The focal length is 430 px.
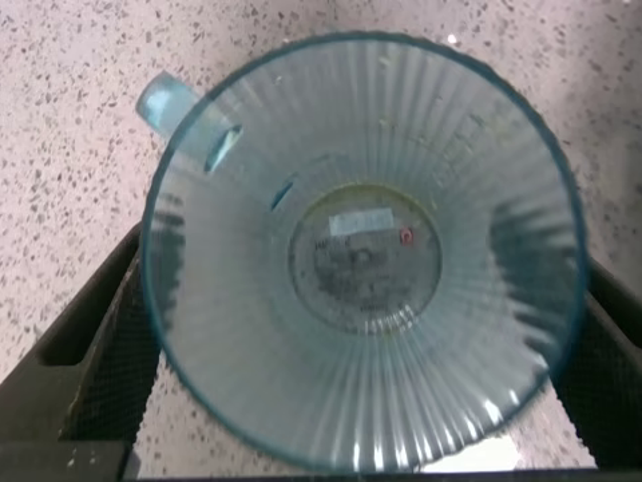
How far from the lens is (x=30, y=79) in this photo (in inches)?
8.40

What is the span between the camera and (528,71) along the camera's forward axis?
18.5cm

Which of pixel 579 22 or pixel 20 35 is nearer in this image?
pixel 579 22

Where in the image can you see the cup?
(361,255)

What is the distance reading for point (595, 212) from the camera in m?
0.178

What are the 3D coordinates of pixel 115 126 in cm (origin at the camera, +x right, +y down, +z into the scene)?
(-10.0, -5.6, 20.6)

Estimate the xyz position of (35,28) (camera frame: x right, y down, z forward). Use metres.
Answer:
(-0.147, -0.109, 0.215)

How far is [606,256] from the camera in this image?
0.579 feet

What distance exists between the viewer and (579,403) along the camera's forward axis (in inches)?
3.74

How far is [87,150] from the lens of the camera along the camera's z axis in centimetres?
20.7

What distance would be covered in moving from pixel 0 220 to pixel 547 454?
0.890 feet

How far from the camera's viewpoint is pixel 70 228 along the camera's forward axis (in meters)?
0.205

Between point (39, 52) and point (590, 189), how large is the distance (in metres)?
0.267

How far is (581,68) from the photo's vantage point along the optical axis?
182 millimetres

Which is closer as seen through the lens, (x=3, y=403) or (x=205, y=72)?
(x=3, y=403)

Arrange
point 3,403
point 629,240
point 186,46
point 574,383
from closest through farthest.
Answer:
point 3,403 → point 574,383 → point 629,240 → point 186,46

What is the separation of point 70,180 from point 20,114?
0.151ft

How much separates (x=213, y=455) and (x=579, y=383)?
0.154 m
